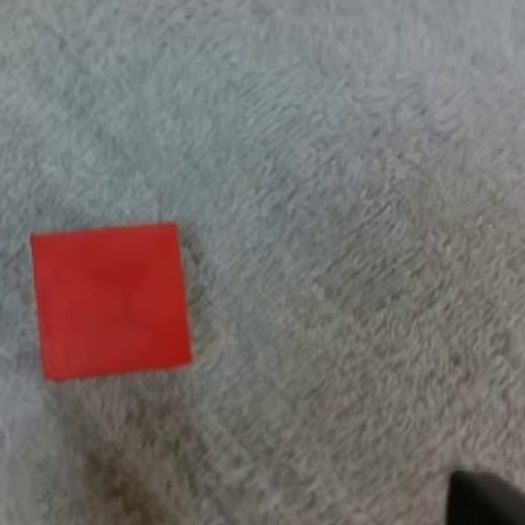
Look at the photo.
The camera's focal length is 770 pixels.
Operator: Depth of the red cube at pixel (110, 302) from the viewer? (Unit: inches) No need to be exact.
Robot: Maybe 8 inches.
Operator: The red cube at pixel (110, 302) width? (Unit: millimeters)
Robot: The red cube at pixel (110, 302): about 37 millimeters.
